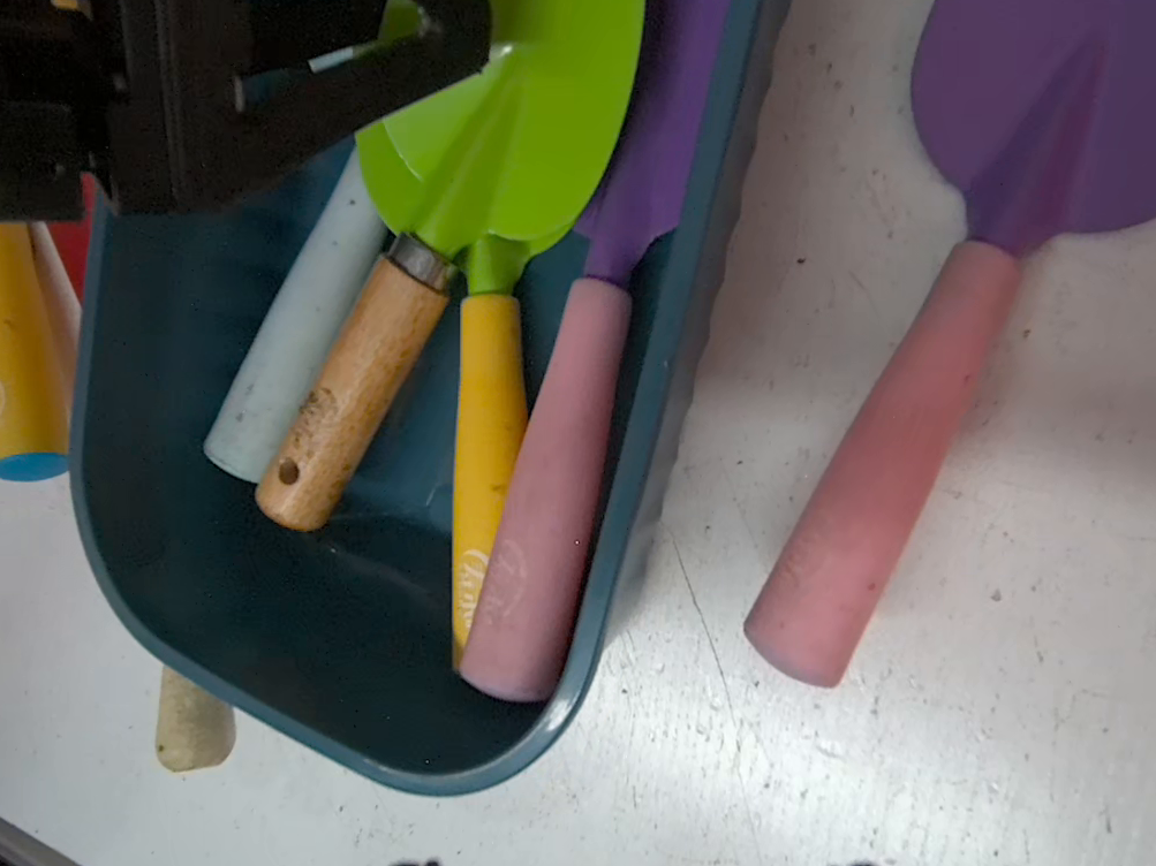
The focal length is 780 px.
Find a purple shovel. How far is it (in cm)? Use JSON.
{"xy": [1111, 33], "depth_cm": 17.6}
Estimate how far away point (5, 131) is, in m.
0.126
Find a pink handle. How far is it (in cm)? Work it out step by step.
Position in the image: (811, 614)
Edges: (783, 671), (991, 247)
Span in pixels = sqrt((991 - 783)^2 + (671 - 247)^2) = 472 px
Actual span: about 10.5 cm
Distance = focal length * actual span / span in pixels = 780 * 10.5 / 472 = 17.4 cm
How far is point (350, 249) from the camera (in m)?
0.233
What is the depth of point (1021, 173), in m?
0.185
